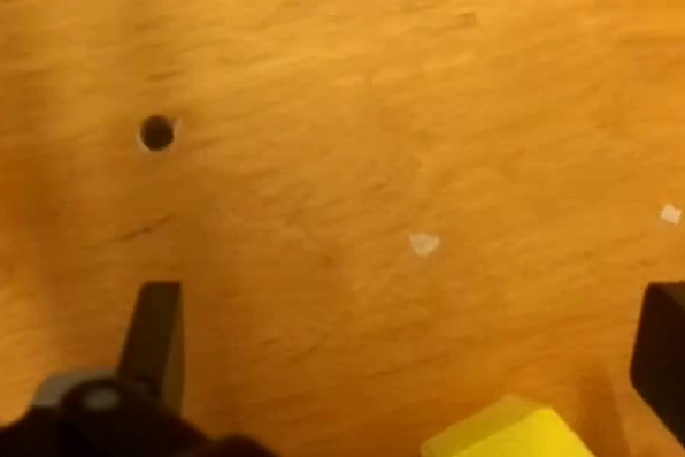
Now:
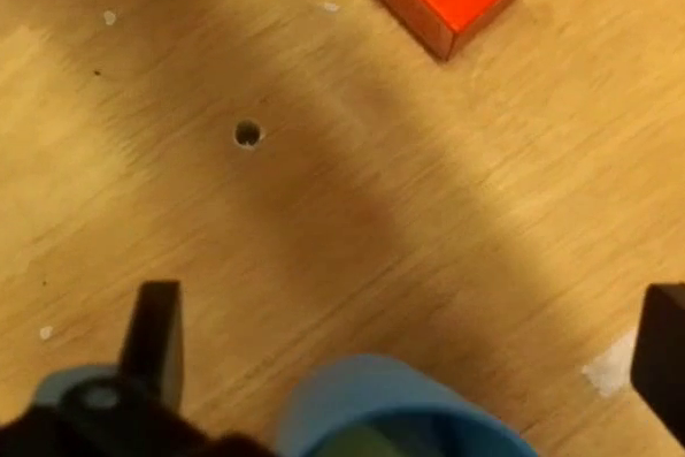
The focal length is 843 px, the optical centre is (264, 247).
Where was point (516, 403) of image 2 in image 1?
out of view
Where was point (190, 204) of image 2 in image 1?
out of view
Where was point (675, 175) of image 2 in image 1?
out of view
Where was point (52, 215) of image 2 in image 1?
out of view
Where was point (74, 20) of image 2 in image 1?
out of view
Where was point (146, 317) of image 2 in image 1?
on the gripper
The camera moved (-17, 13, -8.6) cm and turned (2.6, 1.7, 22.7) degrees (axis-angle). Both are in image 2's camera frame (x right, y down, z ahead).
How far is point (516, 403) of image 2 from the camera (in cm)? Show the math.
Match in image 1: out of view, so can't triangulate
Depth by eye ≈ 29.2 cm
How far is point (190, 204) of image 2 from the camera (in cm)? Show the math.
Match in image 1: out of view, so can't triangulate
Depth by eye ≈ 31.3 cm
